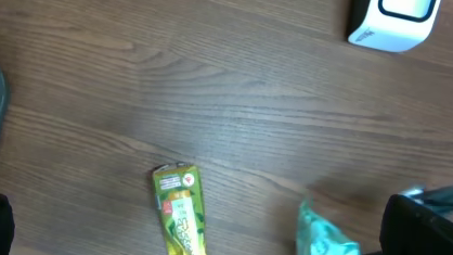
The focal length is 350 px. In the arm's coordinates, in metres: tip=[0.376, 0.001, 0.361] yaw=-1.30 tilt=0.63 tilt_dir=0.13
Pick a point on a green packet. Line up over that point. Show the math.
Green packet: at (176, 176)
Where the gripper would land: (159, 164)
Error right in the picture ~ 0.018 m
Error up in the picture ~ -0.012 m
Picture right, in the arm's axes = (cos(yaw), sin(yaw)) = (cos(-1.30), sin(-1.30)) = (0.267, -0.964)
Picture up, in the arm's axes = (-sin(yaw), cos(yaw)) = (0.964, 0.267)
Move = error right * picture right + error up * picture up = 0.018 * (0.267, -0.964) + (-0.012) * (0.964, 0.267) = (-0.007, -0.021) m
New position = tip + move = (0.376, 0.001) + (-0.007, -0.021) = (0.369, -0.020) m
Length of the move = sqrt((-0.007)**2 + (-0.021)**2) = 0.022 m
Lined up before the move (within 0.02 m)? 0.022 >= 0.02, so no
